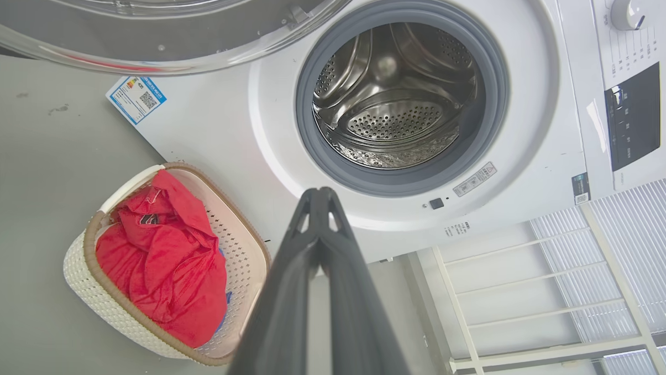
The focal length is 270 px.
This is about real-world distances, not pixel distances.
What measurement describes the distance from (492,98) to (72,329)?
719 mm

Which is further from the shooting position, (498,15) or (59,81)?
(59,81)

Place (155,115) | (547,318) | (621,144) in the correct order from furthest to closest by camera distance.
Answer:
(547,318)
(155,115)
(621,144)

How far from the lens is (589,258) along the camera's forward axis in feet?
4.783

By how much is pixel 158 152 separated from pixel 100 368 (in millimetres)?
389

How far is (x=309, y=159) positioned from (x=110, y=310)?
0.380 metres

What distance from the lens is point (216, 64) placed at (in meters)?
0.248

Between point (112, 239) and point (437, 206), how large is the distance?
57.2 cm

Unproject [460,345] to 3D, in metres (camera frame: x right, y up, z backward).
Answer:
(0.830, -1.028, -1.772)

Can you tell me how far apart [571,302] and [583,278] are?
15.1 cm

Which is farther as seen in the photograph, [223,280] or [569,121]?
[223,280]

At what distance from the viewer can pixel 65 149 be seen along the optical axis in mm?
445

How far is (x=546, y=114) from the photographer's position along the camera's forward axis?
0.407m

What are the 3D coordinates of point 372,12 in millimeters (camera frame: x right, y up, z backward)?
(56, 250, -376)

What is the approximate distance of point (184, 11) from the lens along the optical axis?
0.254 meters

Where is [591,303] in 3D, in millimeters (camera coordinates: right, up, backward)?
(1364, -615, -1390)

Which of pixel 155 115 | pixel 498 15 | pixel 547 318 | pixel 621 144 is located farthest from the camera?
pixel 547 318

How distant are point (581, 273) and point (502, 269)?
1.290ft

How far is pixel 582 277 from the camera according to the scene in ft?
4.793

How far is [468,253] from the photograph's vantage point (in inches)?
71.20

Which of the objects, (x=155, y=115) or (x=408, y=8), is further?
(x=155, y=115)

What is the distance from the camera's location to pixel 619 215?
1390mm

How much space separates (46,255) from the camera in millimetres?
382
